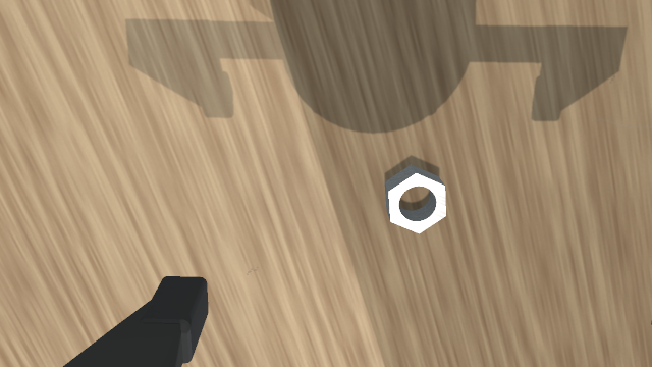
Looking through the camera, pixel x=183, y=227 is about 20.1 cm away.
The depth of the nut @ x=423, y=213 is 19.7 cm.
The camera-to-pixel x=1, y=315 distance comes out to 21.0 cm.
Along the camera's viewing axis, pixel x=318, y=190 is 19.8 cm out.
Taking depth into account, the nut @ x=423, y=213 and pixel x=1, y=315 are 16.1 cm apart.
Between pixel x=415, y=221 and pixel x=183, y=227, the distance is 8.2 cm.
